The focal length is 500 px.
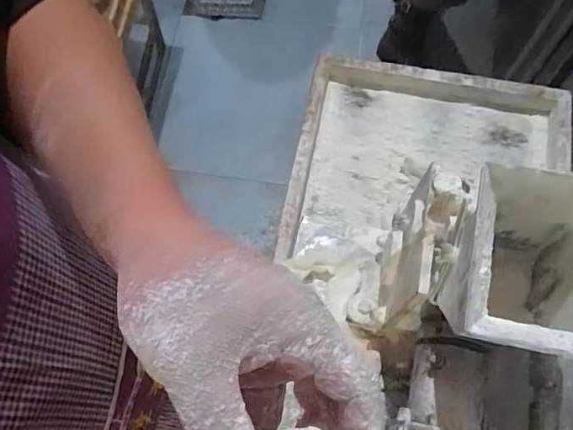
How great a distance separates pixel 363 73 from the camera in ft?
3.247

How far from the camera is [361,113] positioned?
0.984 meters

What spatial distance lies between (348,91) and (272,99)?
2.594ft

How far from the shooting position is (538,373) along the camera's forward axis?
558mm

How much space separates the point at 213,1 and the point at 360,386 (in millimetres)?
1901

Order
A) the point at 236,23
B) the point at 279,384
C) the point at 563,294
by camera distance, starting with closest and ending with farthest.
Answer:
1. the point at 279,384
2. the point at 563,294
3. the point at 236,23

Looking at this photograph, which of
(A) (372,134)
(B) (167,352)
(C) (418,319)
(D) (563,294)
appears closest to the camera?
(B) (167,352)

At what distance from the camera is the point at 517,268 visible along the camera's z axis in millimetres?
463

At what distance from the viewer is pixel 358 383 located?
196 mm

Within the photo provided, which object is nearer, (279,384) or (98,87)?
(279,384)

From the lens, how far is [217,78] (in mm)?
1801

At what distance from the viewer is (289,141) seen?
5.964ft

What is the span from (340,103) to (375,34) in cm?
94.6

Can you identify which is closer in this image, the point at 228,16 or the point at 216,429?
the point at 216,429

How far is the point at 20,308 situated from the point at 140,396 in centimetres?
14.6

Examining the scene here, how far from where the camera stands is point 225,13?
1.868 m

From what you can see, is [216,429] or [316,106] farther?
[316,106]

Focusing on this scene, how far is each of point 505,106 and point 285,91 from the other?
2.934 feet

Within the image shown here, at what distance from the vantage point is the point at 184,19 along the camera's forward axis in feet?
5.997

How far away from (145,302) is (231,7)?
1871 millimetres

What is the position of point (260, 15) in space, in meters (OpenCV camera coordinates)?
(-0.096, -0.715, 1.856)

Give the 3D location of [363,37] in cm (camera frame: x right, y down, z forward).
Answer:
(27.0, -62.0, 181.6)

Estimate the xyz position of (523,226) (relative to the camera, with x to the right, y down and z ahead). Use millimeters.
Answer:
(198, 11, 424)
